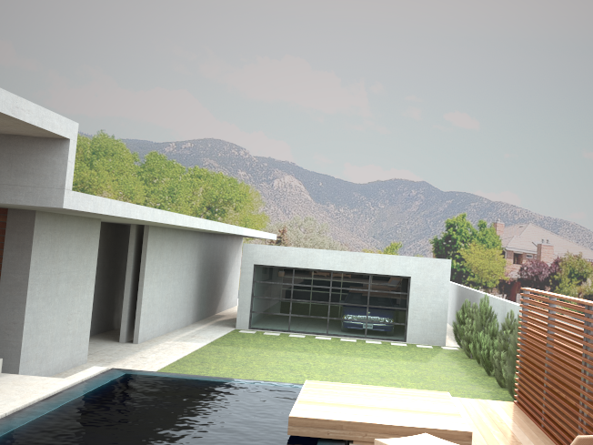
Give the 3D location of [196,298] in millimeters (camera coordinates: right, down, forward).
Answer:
(-3314, 2522, 27262)

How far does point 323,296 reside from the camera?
26314 mm

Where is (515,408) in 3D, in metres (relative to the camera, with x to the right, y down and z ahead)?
(3.19, 2.71, 11.66)

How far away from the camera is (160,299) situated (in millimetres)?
22424

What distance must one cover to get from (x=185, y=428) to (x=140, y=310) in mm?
11816

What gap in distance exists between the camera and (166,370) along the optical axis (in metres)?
16.7

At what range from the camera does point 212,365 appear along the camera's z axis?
58.7 ft

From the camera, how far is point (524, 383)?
458 inches

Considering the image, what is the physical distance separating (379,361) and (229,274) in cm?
1374

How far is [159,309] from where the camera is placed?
2241 centimetres

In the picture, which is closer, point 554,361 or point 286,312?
point 554,361

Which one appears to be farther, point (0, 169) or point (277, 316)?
point (277, 316)

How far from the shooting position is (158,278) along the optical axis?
2203 centimetres

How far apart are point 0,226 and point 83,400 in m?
4.97

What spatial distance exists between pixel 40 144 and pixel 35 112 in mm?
1238

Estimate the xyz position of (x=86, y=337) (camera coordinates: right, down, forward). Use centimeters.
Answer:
(-424, 232, 1670)

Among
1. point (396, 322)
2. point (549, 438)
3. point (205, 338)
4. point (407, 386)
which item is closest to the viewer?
point (549, 438)

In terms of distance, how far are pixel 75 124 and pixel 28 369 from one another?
507cm

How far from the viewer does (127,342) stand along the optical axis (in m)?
20.7

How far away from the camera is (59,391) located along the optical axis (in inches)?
423

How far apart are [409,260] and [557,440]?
1649cm

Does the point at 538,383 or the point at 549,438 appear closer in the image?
the point at 549,438

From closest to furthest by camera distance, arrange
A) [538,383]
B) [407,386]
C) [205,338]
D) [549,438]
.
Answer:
[549,438], [538,383], [407,386], [205,338]
